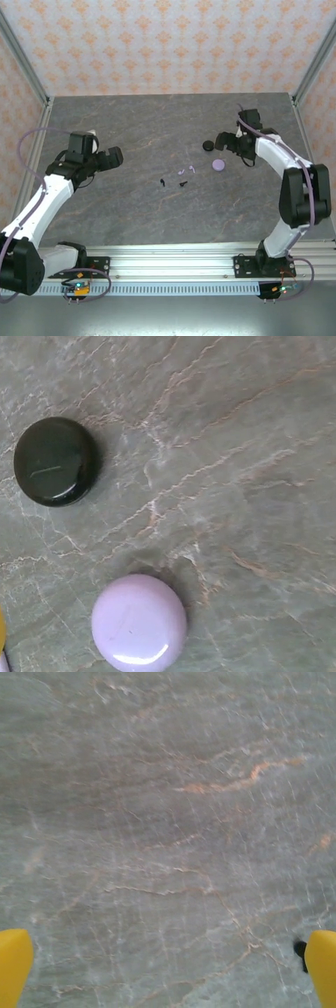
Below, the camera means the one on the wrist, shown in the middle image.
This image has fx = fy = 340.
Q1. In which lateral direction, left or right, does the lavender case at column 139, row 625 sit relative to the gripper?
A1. left

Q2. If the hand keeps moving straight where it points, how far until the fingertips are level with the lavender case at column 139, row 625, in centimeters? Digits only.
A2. 5.1

